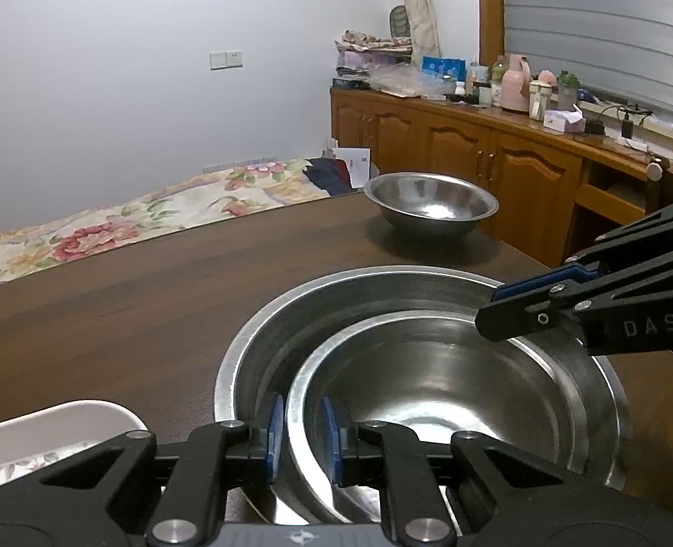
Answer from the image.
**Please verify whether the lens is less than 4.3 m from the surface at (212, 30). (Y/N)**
Y

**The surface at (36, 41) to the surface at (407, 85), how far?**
1.75 m

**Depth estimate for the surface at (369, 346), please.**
0.21 m

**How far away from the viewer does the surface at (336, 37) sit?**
2.19 m

